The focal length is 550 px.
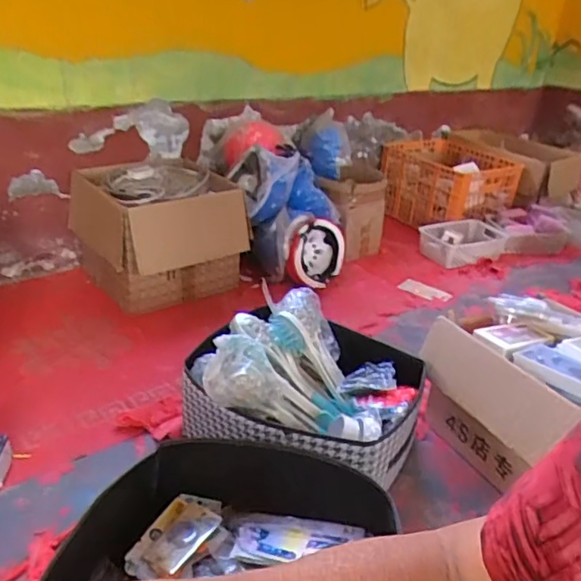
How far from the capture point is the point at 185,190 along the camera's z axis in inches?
59.03

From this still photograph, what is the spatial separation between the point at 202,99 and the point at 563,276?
53.83 inches

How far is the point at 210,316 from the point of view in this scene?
1647 mm

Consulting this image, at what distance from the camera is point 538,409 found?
902 millimetres

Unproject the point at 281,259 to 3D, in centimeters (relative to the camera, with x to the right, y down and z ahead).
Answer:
(-2.7, -9.3, 163.7)

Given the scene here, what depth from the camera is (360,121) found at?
7.380ft

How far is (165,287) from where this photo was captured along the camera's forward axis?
148.9 cm

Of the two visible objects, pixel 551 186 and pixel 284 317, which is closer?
pixel 284 317

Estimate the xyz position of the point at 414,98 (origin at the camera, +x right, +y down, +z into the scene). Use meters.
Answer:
(0.556, -0.862, 2.457)

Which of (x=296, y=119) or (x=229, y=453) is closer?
(x=229, y=453)

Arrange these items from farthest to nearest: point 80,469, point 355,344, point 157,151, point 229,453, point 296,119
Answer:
point 296,119 > point 157,151 > point 355,344 > point 80,469 > point 229,453

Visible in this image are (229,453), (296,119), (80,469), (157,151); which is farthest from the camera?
(296,119)

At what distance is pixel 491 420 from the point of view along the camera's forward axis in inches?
36.69

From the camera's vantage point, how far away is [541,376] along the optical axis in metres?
0.926

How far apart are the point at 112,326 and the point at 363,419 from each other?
81.3 centimetres

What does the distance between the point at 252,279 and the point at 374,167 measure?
0.915 m

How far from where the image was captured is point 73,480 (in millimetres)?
990

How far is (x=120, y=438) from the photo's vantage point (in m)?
1.098

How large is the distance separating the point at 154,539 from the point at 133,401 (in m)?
0.402

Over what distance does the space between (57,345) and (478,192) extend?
1.625m

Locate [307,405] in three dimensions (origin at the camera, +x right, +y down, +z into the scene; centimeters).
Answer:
(3.0, 20.7, 98.8)

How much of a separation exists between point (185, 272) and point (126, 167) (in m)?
0.355

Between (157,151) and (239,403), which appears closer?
(239,403)
